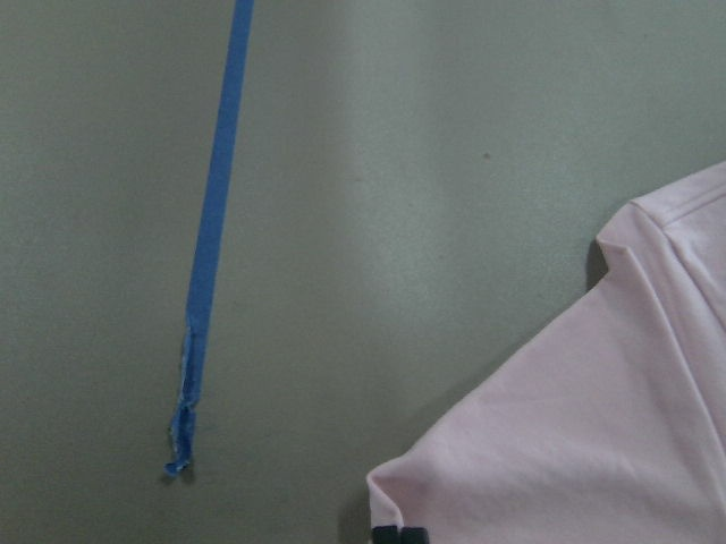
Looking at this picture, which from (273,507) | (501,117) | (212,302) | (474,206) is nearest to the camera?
(273,507)

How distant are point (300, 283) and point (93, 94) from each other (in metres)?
0.14

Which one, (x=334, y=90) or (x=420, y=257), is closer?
(x=420, y=257)

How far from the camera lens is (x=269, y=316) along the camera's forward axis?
0.681 ft

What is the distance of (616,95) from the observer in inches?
10.40

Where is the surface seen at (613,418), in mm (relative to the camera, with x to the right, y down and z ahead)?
(92, 53, 195)

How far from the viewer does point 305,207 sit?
229mm

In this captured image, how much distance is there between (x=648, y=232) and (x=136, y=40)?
0.26 metres

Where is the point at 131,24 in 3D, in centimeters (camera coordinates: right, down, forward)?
(-12.1, -13.1, 27.4)

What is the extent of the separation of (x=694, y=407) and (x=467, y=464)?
91mm

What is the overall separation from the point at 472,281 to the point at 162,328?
12.4 cm

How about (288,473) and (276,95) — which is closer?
(288,473)

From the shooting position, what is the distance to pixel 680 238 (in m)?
0.23

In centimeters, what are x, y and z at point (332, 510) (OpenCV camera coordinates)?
(-1.0, 8.0, 17.9)

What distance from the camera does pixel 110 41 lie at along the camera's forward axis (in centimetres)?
26.9

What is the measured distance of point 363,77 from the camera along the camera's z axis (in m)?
0.26

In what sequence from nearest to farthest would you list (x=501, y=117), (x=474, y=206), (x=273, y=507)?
(x=273, y=507) < (x=474, y=206) < (x=501, y=117)

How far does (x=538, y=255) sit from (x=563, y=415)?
67 mm

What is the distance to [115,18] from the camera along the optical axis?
276 millimetres

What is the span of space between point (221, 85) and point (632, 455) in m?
0.24

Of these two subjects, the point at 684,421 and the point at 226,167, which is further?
the point at 226,167

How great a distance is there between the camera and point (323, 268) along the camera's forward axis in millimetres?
217

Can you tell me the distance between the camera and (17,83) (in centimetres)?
25.5
